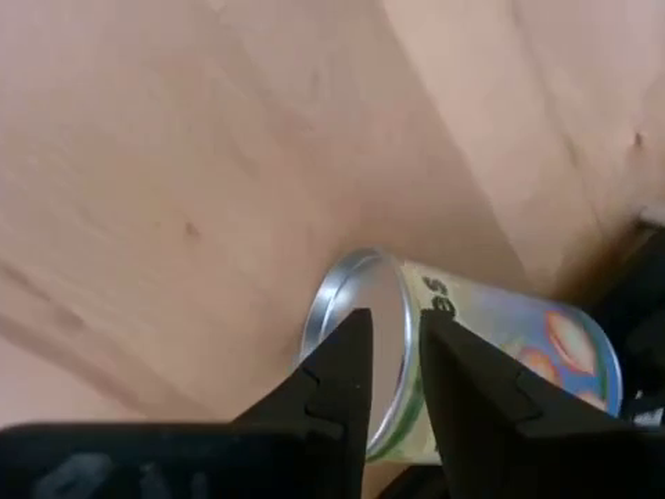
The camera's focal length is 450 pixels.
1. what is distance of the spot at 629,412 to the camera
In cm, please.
About 19.9 centimetres from the camera.
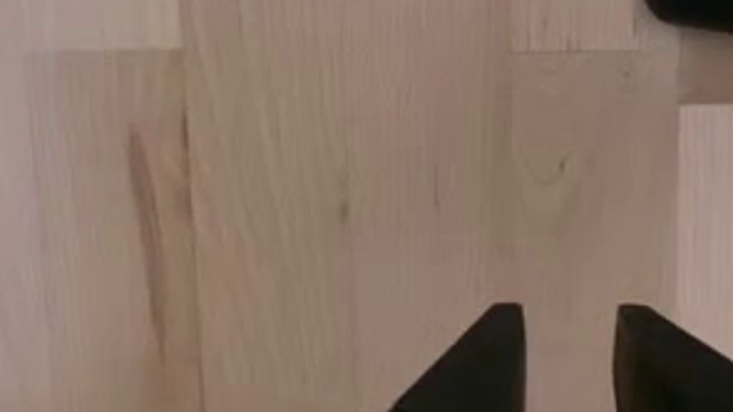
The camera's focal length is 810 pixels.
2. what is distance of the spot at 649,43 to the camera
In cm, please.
About 21.5 centimetres from the camera.
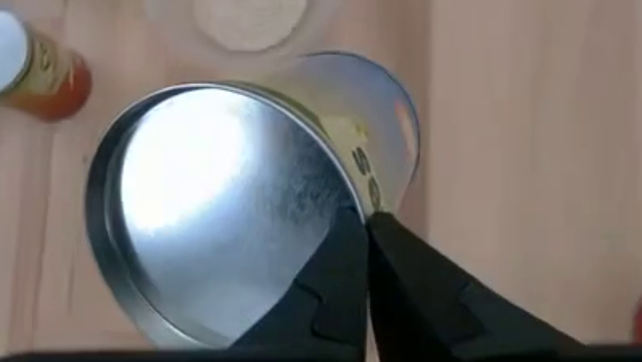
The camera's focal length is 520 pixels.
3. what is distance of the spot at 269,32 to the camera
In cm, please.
About 43.6 centimetres from the camera.
